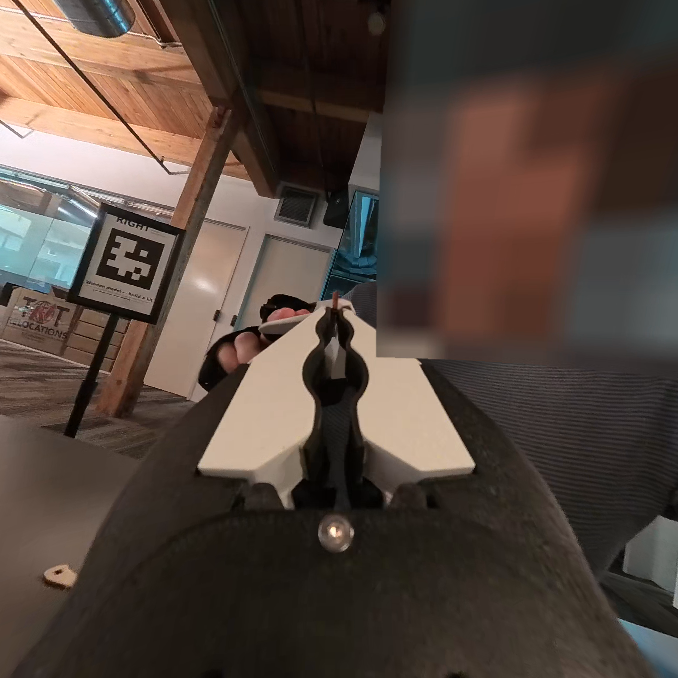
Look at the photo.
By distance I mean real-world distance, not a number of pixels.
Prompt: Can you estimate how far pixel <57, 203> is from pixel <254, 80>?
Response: 12.3 feet

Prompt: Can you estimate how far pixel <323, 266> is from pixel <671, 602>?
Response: 14.7 feet

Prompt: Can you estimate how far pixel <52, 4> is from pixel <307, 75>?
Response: 8.2 feet

